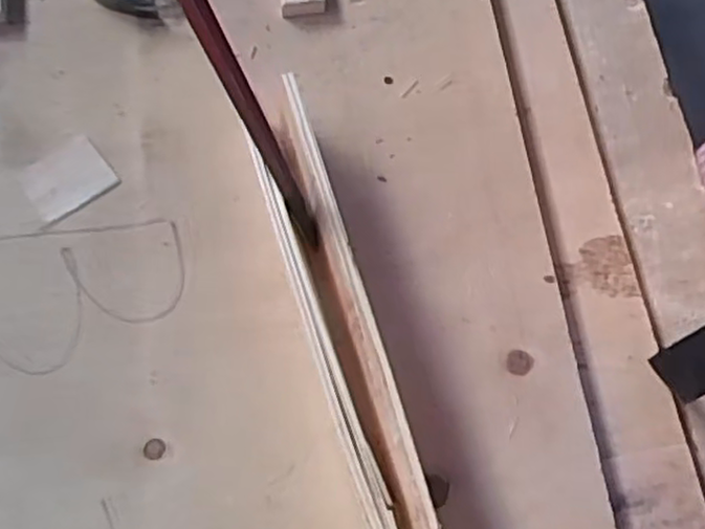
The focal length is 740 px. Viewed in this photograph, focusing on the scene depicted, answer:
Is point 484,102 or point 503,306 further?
point 484,102

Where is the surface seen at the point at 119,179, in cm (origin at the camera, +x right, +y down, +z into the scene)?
(-14.9, -5.4, 47.8)

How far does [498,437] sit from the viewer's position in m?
0.445

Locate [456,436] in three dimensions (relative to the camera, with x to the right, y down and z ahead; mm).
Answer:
(62, 102, 441)

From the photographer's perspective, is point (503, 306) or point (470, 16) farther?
point (470, 16)

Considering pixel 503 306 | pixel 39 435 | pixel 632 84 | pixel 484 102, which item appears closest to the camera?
pixel 39 435

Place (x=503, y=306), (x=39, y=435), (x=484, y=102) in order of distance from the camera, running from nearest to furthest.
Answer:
(x=39, y=435)
(x=503, y=306)
(x=484, y=102)

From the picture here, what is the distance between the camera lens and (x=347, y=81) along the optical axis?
0.516 m

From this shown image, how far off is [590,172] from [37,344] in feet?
1.267

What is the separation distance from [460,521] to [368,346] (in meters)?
0.119

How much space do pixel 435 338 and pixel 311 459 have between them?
0.345 ft

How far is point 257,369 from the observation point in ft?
1.471

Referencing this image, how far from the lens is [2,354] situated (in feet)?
1.433

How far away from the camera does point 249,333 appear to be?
45.5 cm

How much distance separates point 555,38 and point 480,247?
19.9 cm

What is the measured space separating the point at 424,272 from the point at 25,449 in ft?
0.836

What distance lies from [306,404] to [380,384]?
7.3 centimetres

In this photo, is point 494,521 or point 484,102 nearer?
point 494,521

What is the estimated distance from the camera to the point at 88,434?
1.394 feet

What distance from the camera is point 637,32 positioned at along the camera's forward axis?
1.959 feet

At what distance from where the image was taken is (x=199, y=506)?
419mm

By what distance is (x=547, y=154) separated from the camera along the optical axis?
1.756 ft

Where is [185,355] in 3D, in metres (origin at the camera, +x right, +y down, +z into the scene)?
(-0.100, 0.055, 0.448)
